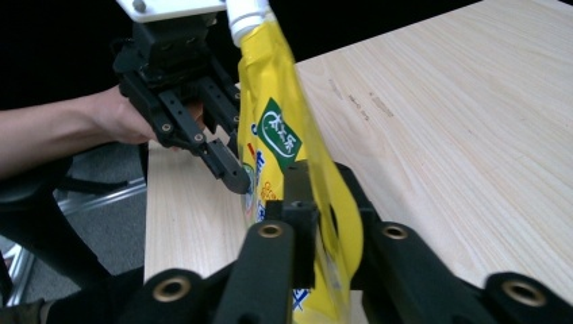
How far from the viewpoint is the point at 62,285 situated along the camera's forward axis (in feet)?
3.354

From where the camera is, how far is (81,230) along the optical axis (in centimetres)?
113.7

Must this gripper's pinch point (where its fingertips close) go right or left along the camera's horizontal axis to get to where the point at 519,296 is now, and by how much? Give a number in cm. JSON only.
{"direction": "right", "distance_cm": 3.3}

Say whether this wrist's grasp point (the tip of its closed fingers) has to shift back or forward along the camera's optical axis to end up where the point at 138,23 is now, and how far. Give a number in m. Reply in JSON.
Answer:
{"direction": "forward", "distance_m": 0.088}

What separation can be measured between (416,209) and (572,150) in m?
0.150

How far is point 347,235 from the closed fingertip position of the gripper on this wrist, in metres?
0.040

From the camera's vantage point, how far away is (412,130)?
1.018ft

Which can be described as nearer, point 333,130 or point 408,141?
point 408,141

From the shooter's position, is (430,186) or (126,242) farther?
(126,242)

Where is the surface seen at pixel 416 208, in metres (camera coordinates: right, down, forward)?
(0.114, 0.041, 0.254)

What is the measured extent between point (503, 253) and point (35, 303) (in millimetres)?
514

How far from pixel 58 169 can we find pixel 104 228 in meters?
0.931

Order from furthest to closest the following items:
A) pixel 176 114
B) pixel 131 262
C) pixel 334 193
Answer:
1. pixel 131 262
2. pixel 176 114
3. pixel 334 193

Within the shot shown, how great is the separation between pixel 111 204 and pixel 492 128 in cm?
130.6

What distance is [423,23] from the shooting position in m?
0.437

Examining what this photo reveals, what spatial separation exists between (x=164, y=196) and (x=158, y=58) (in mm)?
159

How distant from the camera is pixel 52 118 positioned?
11.34 inches

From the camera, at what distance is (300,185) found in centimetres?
8.8

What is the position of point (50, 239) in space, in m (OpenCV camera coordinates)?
(-0.345, 0.114, 0.428)

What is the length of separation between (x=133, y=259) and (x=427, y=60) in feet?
3.483

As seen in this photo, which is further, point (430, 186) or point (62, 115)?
point (62, 115)

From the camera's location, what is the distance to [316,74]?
0.407 m

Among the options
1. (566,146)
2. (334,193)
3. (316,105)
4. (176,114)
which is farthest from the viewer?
(316,105)

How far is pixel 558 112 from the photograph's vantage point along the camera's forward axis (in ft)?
0.945

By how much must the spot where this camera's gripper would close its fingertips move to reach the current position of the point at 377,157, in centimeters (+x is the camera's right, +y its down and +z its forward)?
(8.4, -1.1, 18.5)

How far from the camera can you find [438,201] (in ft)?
0.833

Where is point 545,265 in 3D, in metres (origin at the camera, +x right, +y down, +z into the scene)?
(0.184, 0.074, 0.207)
